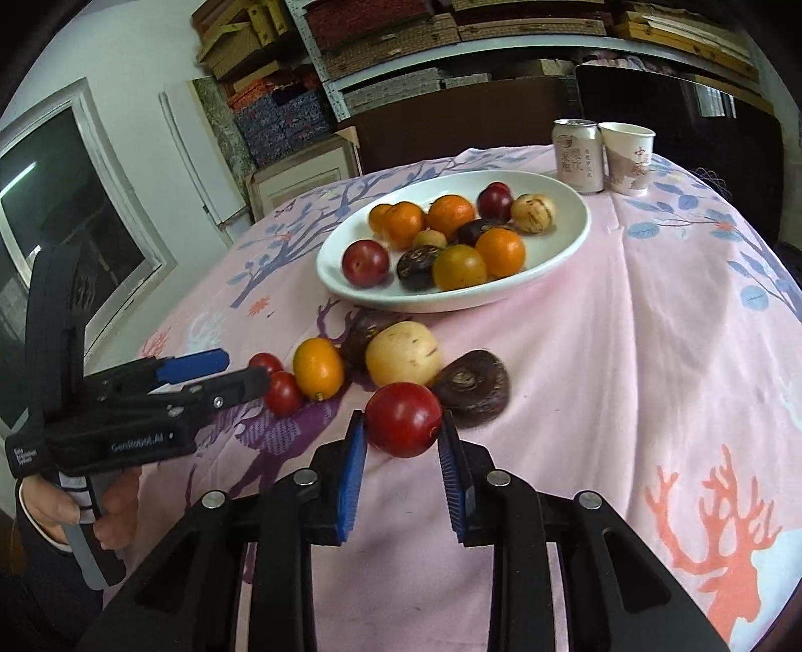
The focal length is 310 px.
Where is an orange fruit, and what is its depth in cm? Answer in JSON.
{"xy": [319, 369], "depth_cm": 18.5}
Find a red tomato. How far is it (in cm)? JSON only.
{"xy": [404, 419], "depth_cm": 10.7}
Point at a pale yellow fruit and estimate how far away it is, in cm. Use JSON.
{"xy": [404, 354], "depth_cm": 16.2}
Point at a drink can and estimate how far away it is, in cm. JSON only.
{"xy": [578, 156], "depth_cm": 26.4}
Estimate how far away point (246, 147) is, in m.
1.25
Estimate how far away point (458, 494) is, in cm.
7.6
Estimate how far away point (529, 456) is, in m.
0.13
